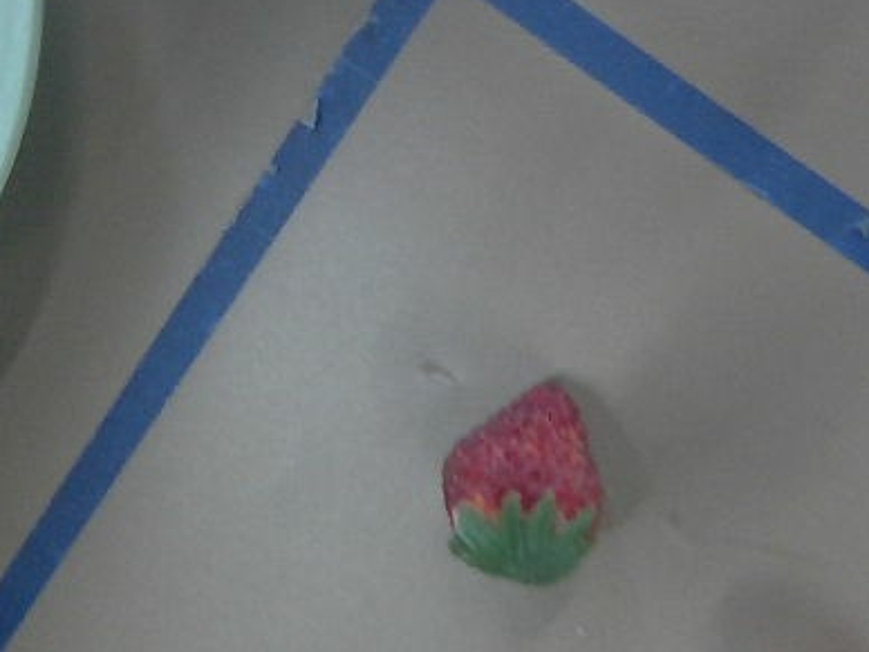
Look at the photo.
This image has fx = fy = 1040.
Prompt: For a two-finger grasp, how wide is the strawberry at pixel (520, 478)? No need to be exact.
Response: 1 inch

